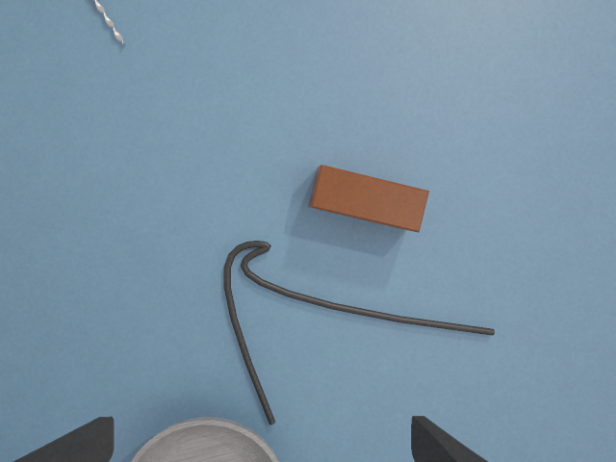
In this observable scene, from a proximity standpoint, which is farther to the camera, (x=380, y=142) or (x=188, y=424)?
(x=380, y=142)

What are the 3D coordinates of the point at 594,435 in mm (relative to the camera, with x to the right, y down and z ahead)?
(202, 144, 301)

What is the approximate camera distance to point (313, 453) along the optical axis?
28.7cm

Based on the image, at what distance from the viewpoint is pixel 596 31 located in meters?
0.283

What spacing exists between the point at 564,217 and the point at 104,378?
32.2 centimetres

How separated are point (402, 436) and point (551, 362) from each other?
115mm

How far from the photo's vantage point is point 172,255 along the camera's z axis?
10.70 inches

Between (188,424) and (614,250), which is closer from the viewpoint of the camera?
(188,424)

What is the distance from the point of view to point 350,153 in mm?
276

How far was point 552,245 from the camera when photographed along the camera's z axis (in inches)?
11.43

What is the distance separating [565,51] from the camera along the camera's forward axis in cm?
28.3

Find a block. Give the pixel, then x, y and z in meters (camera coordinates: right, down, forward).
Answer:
[368,198], at (0.035, -0.019, 0.252)

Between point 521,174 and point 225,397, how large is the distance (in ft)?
0.805

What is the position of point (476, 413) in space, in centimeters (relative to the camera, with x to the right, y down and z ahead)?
(11.6, 12.5, 29.4)

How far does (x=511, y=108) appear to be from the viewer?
0.926ft

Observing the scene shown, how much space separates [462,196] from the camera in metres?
0.283

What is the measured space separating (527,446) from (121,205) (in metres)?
0.318
